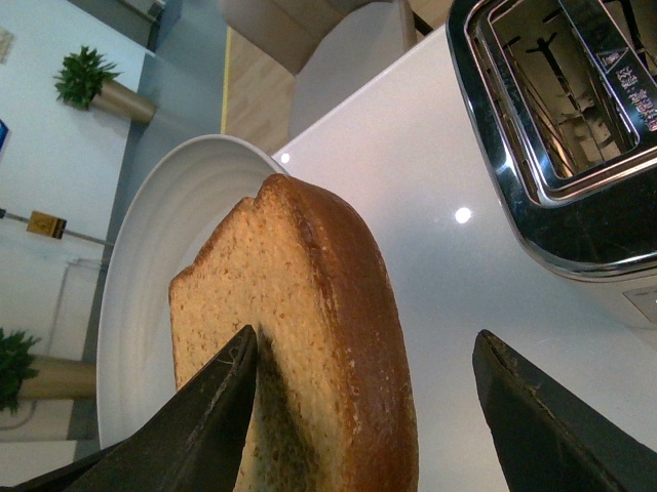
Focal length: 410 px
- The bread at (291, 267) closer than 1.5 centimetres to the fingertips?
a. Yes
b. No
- b
